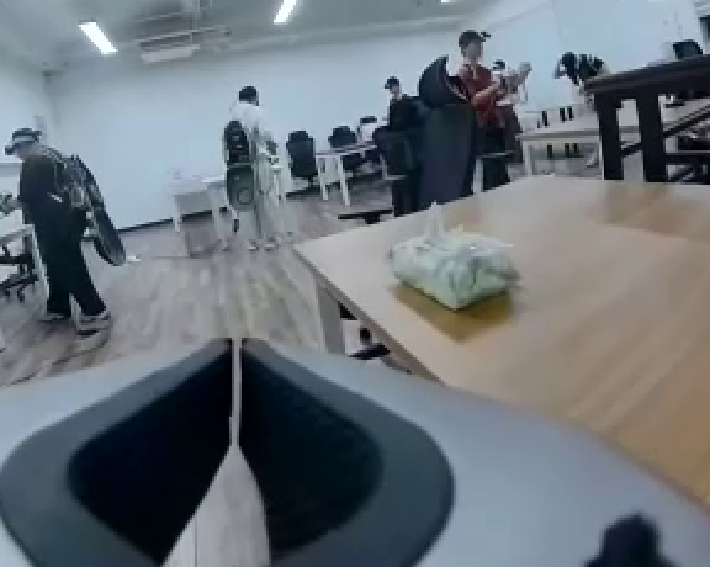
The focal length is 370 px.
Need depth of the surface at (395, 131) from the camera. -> Around 2109 mm.
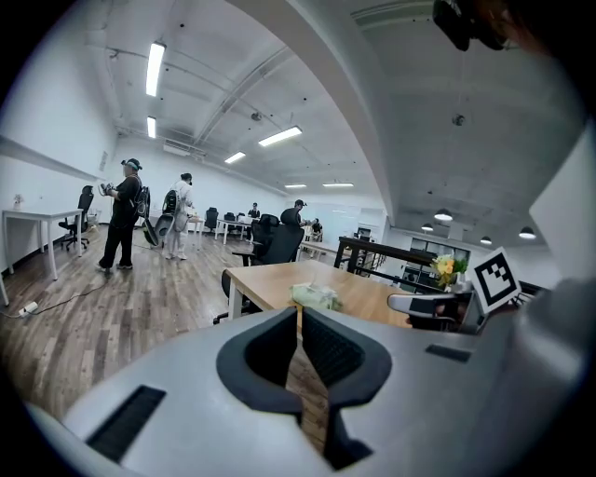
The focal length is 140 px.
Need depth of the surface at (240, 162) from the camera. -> Around 5175 mm.
